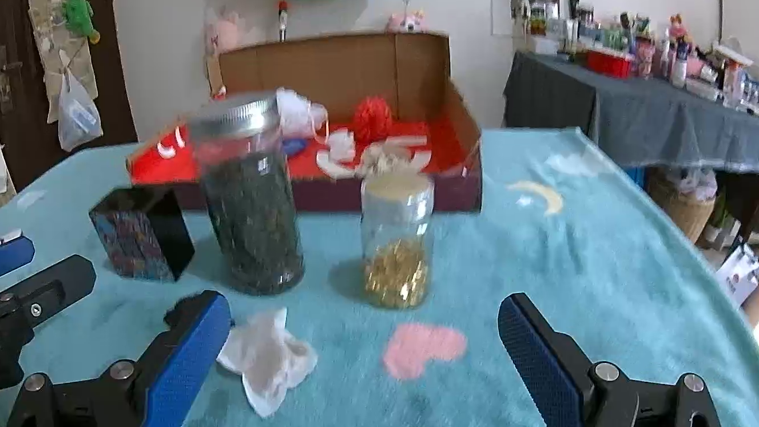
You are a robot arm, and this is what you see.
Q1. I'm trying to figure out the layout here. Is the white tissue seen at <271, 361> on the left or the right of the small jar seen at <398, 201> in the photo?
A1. left

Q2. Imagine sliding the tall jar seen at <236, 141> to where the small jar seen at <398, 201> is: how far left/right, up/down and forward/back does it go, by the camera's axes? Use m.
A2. right by 0.085 m, down by 0.032 m, forward by 0.002 m

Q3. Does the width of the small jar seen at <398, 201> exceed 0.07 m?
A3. no

